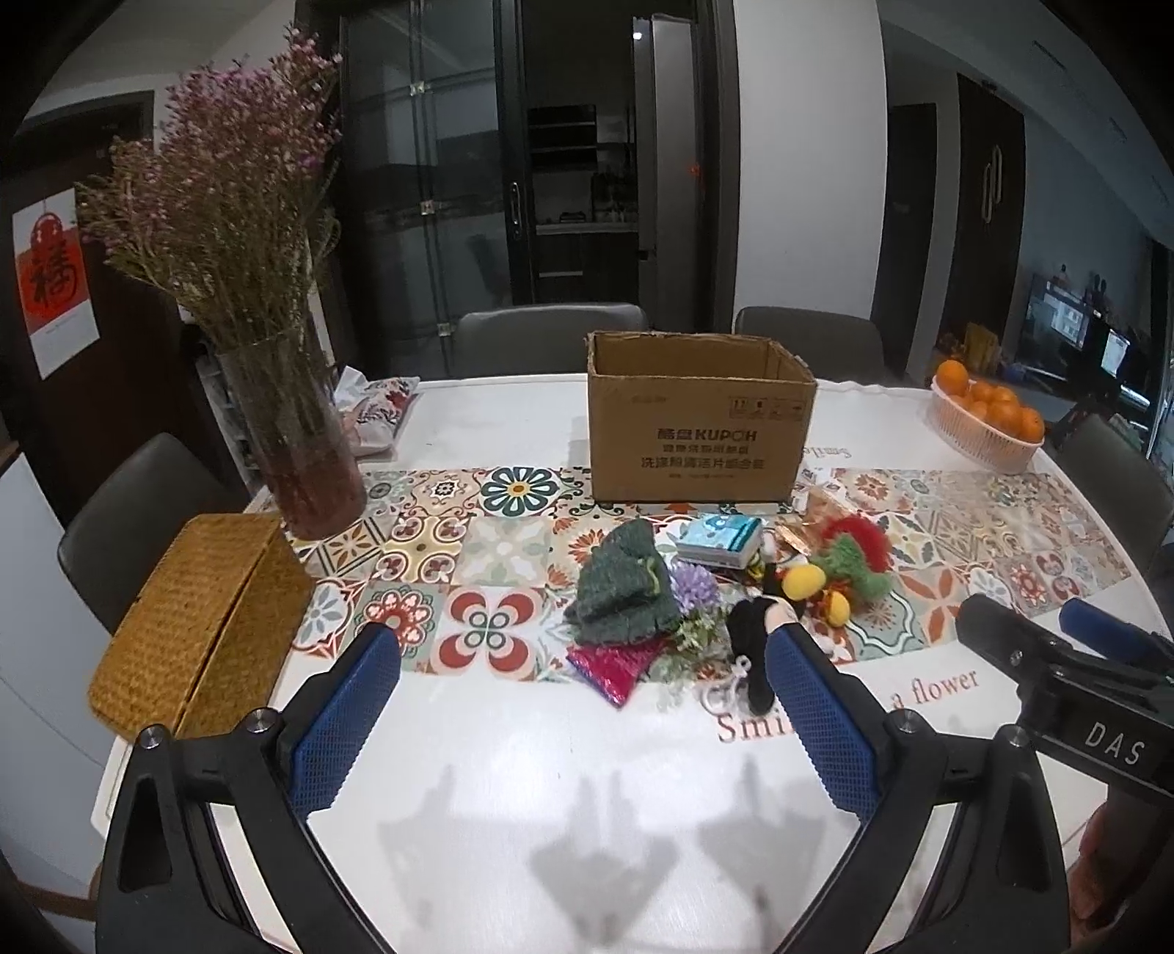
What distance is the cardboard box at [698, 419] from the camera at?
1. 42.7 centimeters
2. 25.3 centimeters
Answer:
1
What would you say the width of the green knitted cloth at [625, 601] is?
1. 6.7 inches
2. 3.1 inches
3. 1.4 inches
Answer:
2
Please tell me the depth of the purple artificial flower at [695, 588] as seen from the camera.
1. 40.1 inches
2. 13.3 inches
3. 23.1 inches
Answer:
2
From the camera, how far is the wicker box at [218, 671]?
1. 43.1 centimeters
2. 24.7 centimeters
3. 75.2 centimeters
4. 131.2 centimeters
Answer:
2
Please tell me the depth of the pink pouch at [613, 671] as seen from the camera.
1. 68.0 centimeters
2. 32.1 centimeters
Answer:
2
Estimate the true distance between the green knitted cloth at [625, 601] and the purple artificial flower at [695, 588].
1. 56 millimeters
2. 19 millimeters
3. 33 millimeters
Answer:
1
